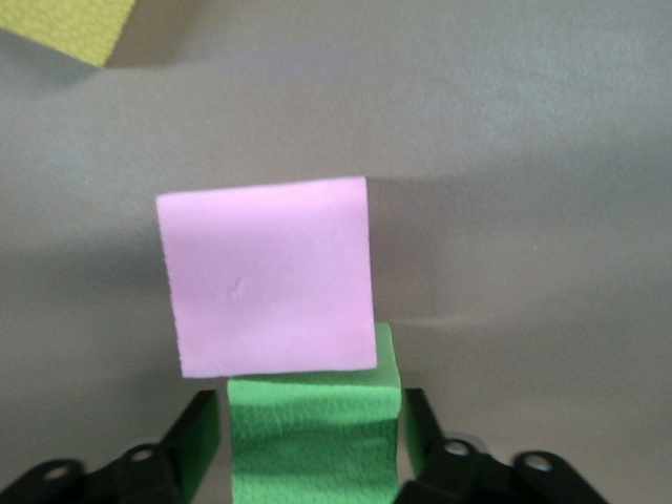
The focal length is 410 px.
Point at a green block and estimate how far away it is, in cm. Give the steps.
Location: (316, 433)
Edge pixels: (232, 421), (398, 412)
Apparent span = sqrt((398 - 232)^2 + (421 - 412)^2) = 166 px
Physical span: about 5.2 cm
Distance from the camera = focal length * physical span / apparent span = 410 * 5.2 / 166 = 12.8 cm
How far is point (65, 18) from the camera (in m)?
0.14
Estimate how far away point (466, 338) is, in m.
0.18
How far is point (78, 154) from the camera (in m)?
0.18
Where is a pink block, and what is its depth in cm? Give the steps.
Location: (269, 265)
Edge pixels: (170, 287), (370, 272)
Apparent span = sqrt((370 - 170)^2 + (287 - 272)^2) = 201 px
Physical span: about 5.8 cm
Distance from the camera = focal length * physical span / apparent span = 410 * 5.8 / 201 = 11.8 cm
